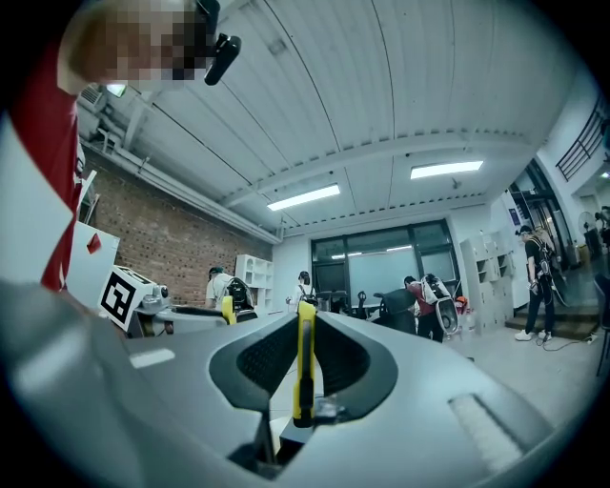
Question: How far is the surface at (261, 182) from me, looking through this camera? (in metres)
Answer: About 2.17 m

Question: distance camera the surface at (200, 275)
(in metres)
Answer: About 2.10 m

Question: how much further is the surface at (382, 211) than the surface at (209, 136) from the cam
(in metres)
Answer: About 1.73 m

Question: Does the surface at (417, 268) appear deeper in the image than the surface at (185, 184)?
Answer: Yes

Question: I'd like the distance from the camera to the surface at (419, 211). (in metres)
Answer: About 2.67 m

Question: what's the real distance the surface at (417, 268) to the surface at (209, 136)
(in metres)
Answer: About 4.36 m

